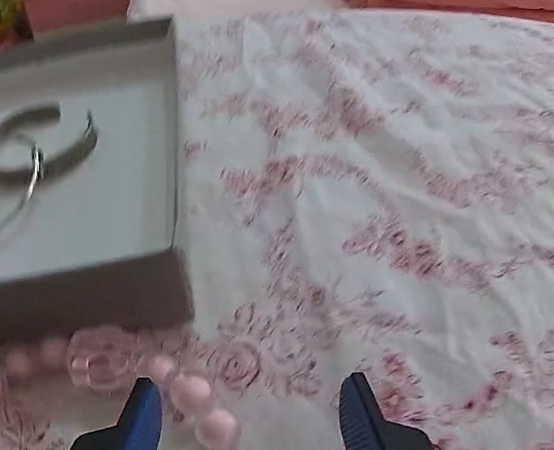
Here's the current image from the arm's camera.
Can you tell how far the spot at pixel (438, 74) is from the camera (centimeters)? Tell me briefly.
28.9 cm.
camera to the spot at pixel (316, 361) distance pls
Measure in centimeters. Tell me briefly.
That's 14.8 cm.
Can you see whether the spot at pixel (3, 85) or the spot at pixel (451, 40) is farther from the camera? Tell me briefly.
I think the spot at pixel (451, 40).
